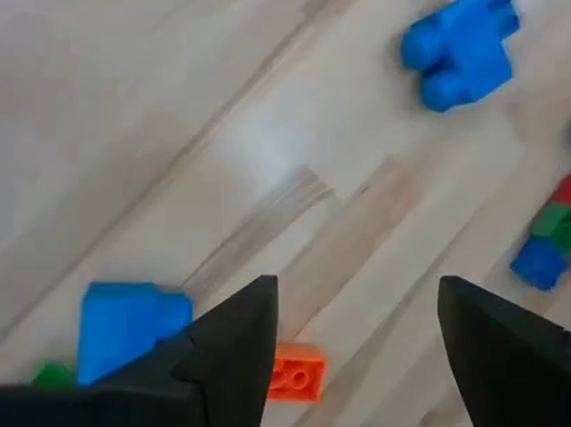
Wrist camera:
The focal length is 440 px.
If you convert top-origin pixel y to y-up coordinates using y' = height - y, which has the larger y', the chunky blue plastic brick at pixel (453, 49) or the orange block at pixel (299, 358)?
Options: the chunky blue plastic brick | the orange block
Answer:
the chunky blue plastic brick
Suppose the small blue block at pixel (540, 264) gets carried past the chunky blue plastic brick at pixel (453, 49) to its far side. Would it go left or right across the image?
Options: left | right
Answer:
left
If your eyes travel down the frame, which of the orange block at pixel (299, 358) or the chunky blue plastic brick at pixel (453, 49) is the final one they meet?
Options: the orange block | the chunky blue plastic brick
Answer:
the orange block
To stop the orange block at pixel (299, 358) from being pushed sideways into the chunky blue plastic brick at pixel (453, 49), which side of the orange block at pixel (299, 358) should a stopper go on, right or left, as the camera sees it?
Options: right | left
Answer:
right
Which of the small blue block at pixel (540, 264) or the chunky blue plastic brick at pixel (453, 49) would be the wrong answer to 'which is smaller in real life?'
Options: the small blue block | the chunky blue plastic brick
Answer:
the chunky blue plastic brick
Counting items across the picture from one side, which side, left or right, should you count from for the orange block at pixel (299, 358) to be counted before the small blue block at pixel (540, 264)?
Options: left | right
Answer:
left
